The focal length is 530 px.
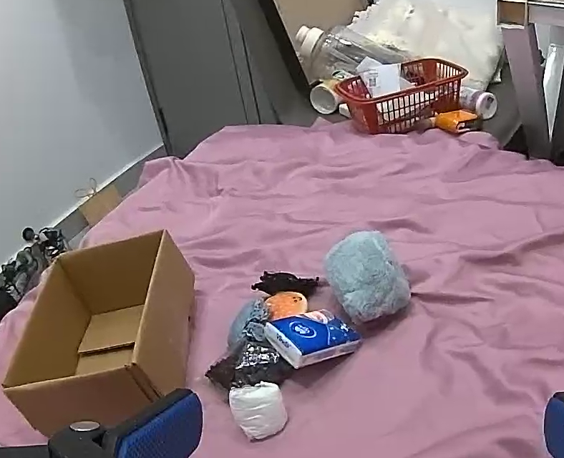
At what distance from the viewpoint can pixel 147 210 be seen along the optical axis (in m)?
0.800

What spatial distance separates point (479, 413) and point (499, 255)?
0.188 metres

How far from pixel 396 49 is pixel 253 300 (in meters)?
0.633

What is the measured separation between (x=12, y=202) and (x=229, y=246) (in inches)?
46.79

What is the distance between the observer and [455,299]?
49.8cm

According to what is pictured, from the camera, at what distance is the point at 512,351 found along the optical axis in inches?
16.79

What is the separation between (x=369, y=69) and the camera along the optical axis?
900 millimetres

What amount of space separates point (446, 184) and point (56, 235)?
1263 mm

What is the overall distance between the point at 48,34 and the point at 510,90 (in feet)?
4.505

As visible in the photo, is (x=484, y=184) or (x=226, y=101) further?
(x=226, y=101)

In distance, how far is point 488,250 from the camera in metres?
0.519

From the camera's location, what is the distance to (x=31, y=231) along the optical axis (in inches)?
62.64

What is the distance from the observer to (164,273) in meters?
0.530

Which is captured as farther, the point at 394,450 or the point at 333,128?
the point at 333,128

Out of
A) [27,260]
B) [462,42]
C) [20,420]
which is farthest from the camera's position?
[27,260]

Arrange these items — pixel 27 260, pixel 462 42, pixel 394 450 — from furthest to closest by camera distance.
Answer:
pixel 27 260 → pixel 462 42 → pixel 394 450

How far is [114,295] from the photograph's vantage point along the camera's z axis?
620 millimetres

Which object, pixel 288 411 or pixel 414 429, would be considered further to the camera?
pixel 288 411

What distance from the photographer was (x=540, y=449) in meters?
0.346

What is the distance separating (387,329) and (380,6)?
90.2cm

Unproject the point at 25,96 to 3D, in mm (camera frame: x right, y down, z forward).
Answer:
(-819, -420, 1515)

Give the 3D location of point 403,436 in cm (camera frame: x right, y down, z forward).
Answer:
(9.2, 16.4, 39.2)

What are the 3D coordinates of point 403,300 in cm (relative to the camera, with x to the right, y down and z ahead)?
(11.2, 6.6, 48.4)
